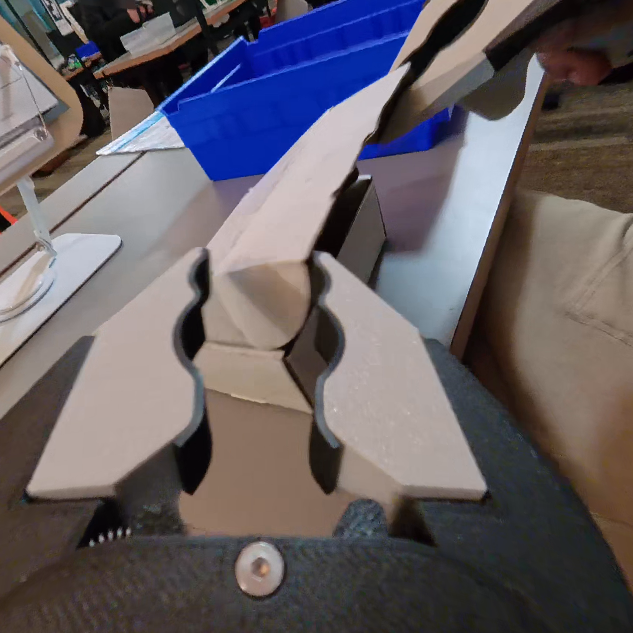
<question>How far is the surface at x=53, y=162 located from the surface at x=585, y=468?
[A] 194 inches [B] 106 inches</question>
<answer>A</answer>
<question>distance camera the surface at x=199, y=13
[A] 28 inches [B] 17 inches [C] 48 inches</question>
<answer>C</answer>
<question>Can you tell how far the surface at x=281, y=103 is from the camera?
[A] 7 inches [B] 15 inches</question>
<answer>B</answer>
